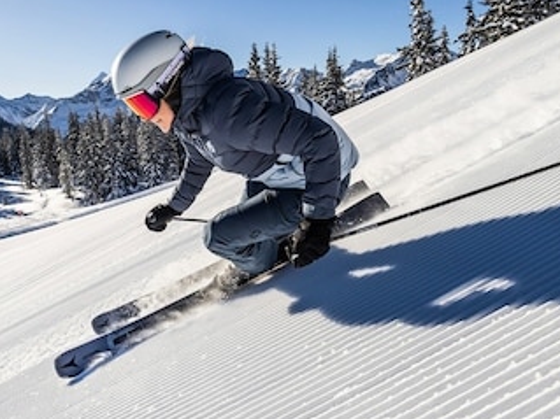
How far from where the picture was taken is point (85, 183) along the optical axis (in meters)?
54.3

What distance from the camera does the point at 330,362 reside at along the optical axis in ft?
11.2

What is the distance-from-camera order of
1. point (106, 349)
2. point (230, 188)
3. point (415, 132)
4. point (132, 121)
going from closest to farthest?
point (106, 349)
point (415, 132)
point (230, 188)
point (132, 121)

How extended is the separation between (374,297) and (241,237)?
1.51 metres

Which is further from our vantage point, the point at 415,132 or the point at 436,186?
the point at 415,132

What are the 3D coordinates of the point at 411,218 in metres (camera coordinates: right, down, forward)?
(1.35, 0.10, 5.79)

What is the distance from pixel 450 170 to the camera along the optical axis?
7.06 metres

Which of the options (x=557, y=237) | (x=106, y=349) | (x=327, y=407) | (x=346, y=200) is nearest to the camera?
(x=327, y=407)

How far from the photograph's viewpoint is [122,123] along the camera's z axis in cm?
5623

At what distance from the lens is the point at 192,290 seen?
6.16 meters

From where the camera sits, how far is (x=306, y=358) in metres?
3.62

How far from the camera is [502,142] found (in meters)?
7.36

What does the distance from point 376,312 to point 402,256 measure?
1028mm

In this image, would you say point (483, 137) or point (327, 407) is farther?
point (483, 137)

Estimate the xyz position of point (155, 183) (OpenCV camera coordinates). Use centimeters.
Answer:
(-1414, -289, 5642)

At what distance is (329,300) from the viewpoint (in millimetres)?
4466

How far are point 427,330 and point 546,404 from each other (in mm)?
1107

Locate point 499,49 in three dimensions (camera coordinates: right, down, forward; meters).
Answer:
(6.42, -4.80, 16.59)

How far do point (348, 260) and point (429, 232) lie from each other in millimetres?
792

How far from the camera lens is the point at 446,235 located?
4816 millimetres

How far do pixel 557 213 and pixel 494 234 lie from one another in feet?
1.54

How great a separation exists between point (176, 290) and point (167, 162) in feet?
168

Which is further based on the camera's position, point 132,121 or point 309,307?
point 132,121
